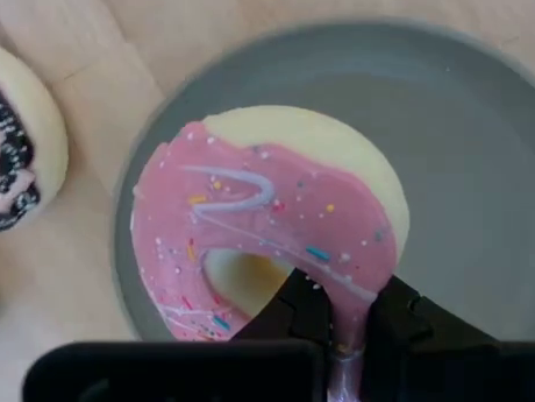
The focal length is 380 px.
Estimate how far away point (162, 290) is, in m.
0.106
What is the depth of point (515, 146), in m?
0.147
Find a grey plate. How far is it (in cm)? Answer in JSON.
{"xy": [478, 139], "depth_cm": 14.7}
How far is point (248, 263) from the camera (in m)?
0.107
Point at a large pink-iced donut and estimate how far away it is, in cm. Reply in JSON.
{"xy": [269, 184], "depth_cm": 8.0}
